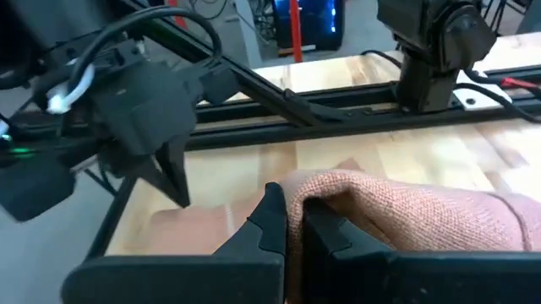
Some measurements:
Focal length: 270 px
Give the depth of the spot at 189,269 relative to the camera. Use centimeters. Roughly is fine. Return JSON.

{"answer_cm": 3}

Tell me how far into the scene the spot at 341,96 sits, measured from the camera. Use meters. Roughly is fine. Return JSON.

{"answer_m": 0.37}

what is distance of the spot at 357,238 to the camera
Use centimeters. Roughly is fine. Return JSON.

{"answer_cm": 6}

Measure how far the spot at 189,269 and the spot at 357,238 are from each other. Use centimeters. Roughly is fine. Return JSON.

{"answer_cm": 4}

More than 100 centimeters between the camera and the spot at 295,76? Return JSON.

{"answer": false}

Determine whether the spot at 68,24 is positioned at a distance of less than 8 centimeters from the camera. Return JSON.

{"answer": false}

